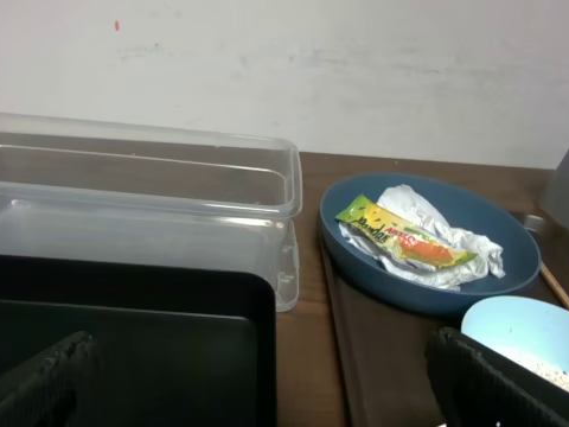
depth to pixel [74, 135]: 38.4 centimetres.
pixel [481, 106] observed depth: 60.3 centimetres.
true distance pixel [481, 106] to pixel [199, 182]: 45.4 centimetres.
